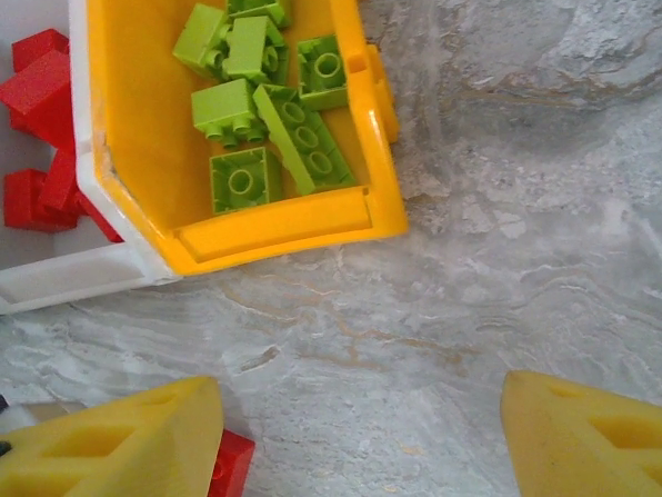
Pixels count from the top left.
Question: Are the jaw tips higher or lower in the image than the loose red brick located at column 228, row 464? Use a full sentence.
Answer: The jaw tips are higher in the image.

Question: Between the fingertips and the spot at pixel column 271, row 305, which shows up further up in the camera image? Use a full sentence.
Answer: In the camera image, the spot at pixel column 271, row 305 appears further up.

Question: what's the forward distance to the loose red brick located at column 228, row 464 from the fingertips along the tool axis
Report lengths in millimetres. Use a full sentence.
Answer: Counting only the direction the gripper points, the loose red brick located at column 228, row 464 is ahead of the jaw tips by 73mm.

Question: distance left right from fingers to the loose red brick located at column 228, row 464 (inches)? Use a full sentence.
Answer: The lateral move that lines the hand up with the loose red brick located at column 228, row 464 is 2.5in to the left.

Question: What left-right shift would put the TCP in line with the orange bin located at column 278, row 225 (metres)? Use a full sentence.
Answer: Relative to the jaws, the side-to-side position of the orange bin located at column 278, row 225 is 0.037m to the left.

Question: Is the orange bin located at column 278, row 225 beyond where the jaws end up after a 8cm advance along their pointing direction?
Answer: Yes.

